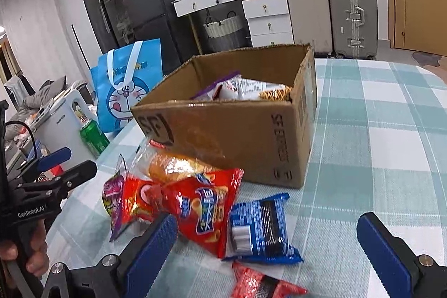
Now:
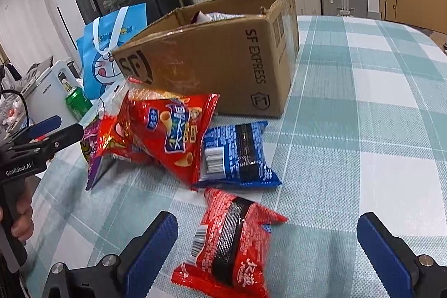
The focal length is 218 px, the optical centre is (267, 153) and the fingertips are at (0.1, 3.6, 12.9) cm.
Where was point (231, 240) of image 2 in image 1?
out of view
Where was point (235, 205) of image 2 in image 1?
[263, 284]
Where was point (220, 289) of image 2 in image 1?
out of view
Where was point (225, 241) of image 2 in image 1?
out of view
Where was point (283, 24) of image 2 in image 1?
[306, 95]
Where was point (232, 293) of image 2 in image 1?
out of view
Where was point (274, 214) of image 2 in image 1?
[295, 287]
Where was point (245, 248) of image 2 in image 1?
out of view
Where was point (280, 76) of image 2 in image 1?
[302, 152]
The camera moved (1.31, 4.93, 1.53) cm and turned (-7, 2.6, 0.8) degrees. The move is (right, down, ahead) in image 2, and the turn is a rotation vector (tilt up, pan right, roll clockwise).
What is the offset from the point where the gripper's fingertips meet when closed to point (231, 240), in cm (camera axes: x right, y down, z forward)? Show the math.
Match in image 1: out of view, so can't triangulate
Depth: about 13.0 cm
Right of the camera: about -2.3 cm
Down from the camera: about 5.5 cm
Offset = (right, down, depth) - fingertips = (-2.3, 5.5, 13.0) - (0.1, 3.6, 12.9) = (-2.4, 1.9, 0.1) cm
Between the fingers? no
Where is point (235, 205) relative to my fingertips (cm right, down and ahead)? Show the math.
Match in image 1: (263, 284)
Lens distortion: too large to triangulate
Depth: about 14.8 cm
Right of the camera = (x - centre x) * depth / focal length = (235 - 267) * 14.8 / 218 = -2.2 cm
Down from the camera = (y - centre y) * depth / focal length = (205 - 153) * 14.8 / 218 = 3.5 cm
Offset = (right, down, depth) - fingertips = (-2.2, 3.5, 14.8) - (0.1, 3.6, 12.9) = (-2.3, -0.1, 1.9) cm
Between the fingers? no
